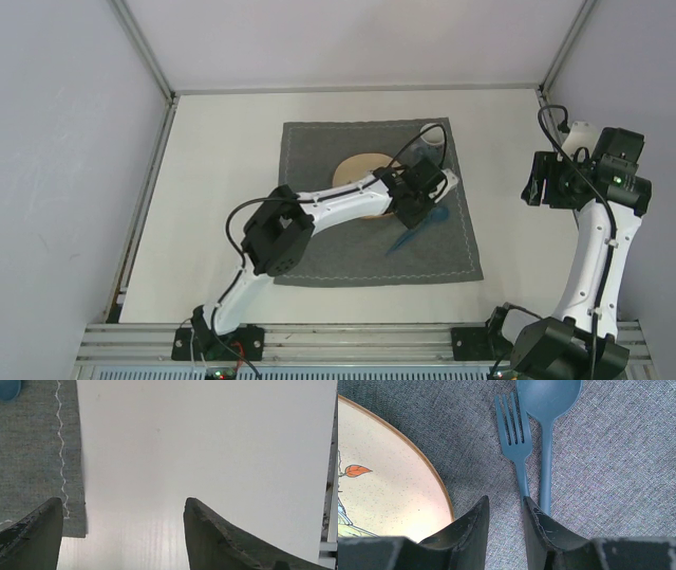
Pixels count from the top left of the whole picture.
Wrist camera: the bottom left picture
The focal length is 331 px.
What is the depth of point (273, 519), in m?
0.36
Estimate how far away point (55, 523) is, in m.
0.13
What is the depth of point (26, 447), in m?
0.37
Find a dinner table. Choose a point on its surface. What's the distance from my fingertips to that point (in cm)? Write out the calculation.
Where the fingertips would meet: pixel (122, 504), depth ≈ 14.9 cm
Dinner table: pixel (192, 391), depth ≈ 34.3 cm
Ahead = object depth - fingertip depth = 34.3 - 14.9 = 19.4 cm
Right of the fingertips ≈ 7.0 cm
Down from the fingertips ≈ -9.5 cm
Distance = √(ahead² + right² + down²) = √(19.4² + 7.0² + (-9.5)²) = 22.7 cm
